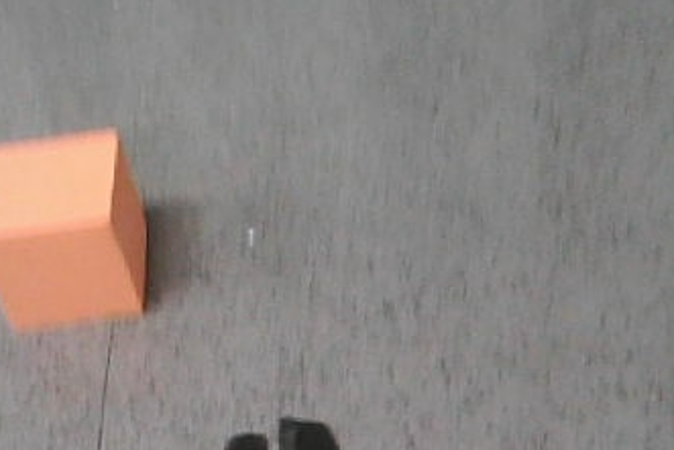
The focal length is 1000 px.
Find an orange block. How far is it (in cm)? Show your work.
Location: (58, 222)
Edge pixels: (44, 139), (71, 320)
Size in the image = √((71 − 44)² + (320 − 139)²) = 183 px
True size ≈ 8.3 cm
Depth = focal length × true size / size in the image = 1000 × 8.3 / 183 = 45.4 cm
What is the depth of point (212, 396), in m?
0.416
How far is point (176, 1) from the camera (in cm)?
65.3
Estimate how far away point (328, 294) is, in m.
0.449
